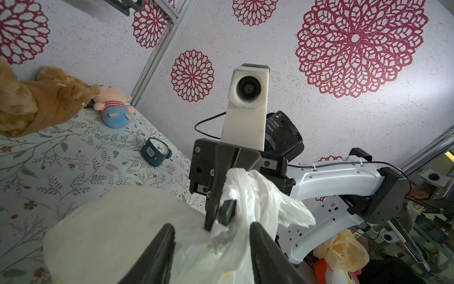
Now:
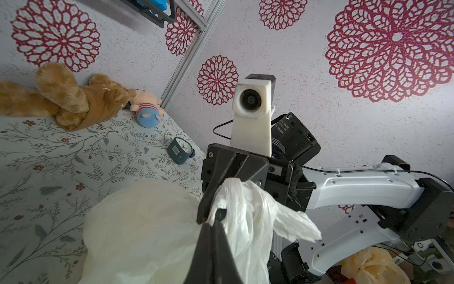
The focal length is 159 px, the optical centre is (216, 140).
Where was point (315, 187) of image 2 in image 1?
[294, 183]
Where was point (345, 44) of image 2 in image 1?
[312, 43]
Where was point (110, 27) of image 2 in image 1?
[61, 10]
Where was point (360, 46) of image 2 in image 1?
[325, 45]
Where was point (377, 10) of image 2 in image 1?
[338, 12]
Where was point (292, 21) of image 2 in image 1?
[264, 17]
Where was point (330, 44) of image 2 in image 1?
[299, 42]
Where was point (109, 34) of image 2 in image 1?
[61, 19]
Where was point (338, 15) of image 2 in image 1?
[306, 14]
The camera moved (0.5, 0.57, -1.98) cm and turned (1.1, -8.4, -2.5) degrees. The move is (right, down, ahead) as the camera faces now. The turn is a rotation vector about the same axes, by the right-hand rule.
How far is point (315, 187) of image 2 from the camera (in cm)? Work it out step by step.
In image 1: (294, 183)
Lens distortion: small
With the camera's turn undone = (294, 183) rotated by (-1.1, 8.4, 2.5) degrees = (324, 195)
Disparity in x = 324 - 315 = 9 px, too small to triangulate
Estimated depth ≈ 25.6 cm
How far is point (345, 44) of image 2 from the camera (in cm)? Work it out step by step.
In image 1: (312, 43)
Lens distortion: small, but non-square pixels can throw off triangulation
Estimated depth ≈ 56.5 cm
